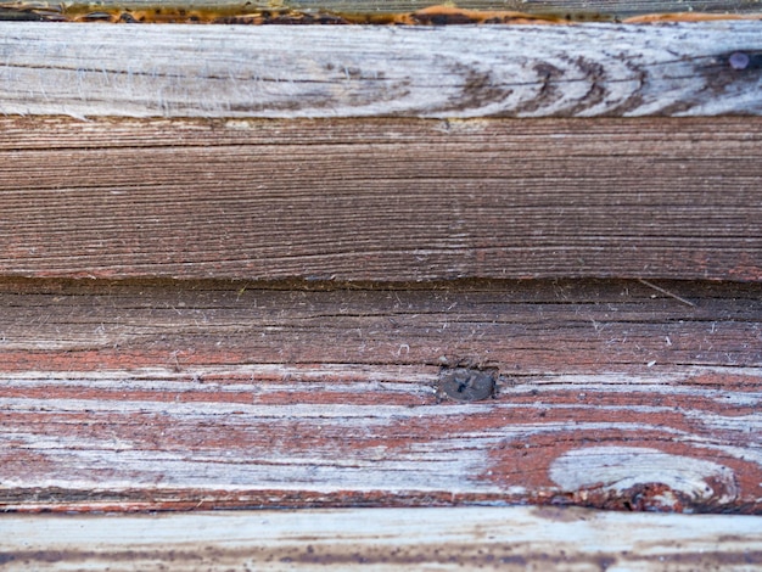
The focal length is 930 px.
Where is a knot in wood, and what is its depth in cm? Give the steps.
Pixel: (465, 383)
Endpoints: (437, 385), (494, 383)
Apparent span = sqrt((494 - 437)^2 + (385 - 383)^2) = 57 px
True span: about 2.0 cm
Distance from the camera = focal length * true span / apparent span = 930 * 2.0 / 57 = 32.6 cm
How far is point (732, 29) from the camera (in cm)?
28.8
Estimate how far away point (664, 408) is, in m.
0.32
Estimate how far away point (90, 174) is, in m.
0.31
